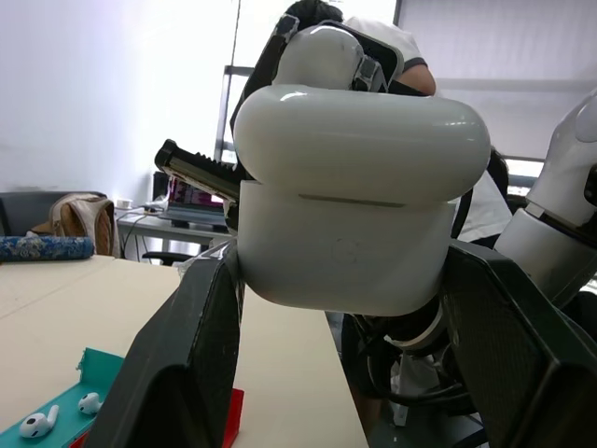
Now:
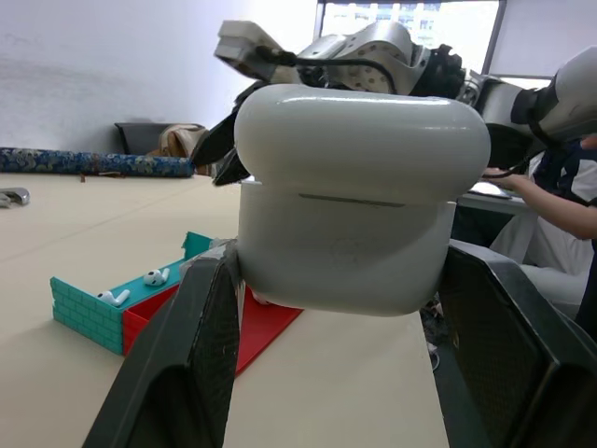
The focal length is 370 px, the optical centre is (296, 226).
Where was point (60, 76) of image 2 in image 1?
out of view
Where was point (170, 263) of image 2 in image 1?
[60, 393]
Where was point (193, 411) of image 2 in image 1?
on the gripper
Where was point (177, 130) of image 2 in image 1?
[73, 201]
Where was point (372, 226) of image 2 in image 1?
moved
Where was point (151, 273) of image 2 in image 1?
[33, 421]
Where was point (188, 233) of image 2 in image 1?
[87, 350]
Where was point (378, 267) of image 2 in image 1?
moved
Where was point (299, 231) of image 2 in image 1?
moved
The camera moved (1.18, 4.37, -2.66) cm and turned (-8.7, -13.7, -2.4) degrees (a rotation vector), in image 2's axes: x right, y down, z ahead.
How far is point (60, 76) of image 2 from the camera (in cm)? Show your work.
Same point in image 1: out of view, so can't triangulate
Depth by eye ≈ 85.9 cm
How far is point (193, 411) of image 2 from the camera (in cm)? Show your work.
Same point in image 1: it moves with the camera, so can't triangulate
Depth by eye ≈ 6.2 cm
